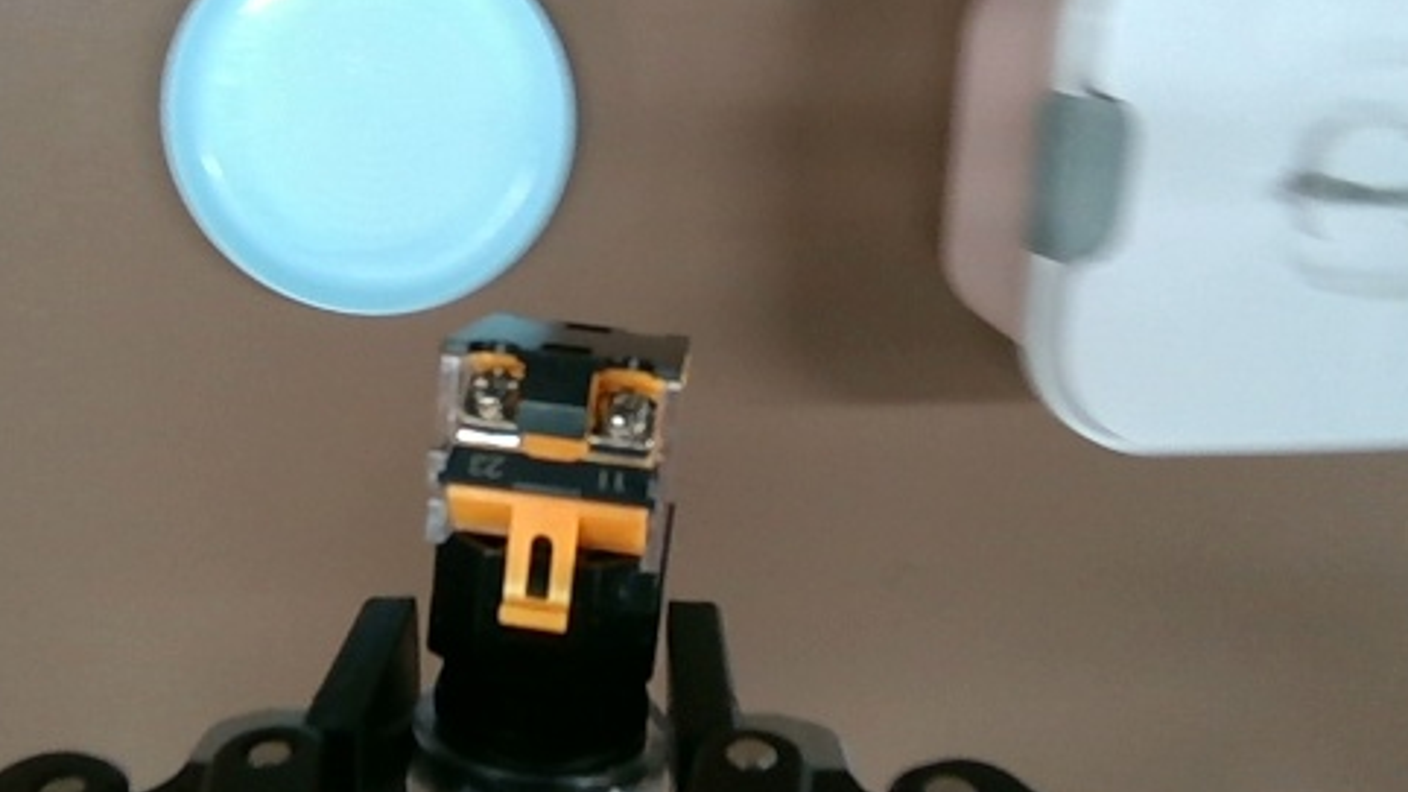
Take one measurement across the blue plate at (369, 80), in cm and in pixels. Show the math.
Actual span: about 18.9 cm
Opposite edges: (162, 115), (574, 115)
Span in pixels = 574 - 162 = 412 px
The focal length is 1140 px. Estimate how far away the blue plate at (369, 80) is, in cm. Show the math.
Depth = focal length * actual span / span in pixels = 1140 * 18.9 / 412 = 52.3 cm
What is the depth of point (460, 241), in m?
0.557
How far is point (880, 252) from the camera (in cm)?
60.4
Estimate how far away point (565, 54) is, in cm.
55.2
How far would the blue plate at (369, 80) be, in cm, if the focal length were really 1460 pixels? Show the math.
Depth = focal length * actual span / span in pixels = 1460 * 18.9 / 412 = 67.0 cm
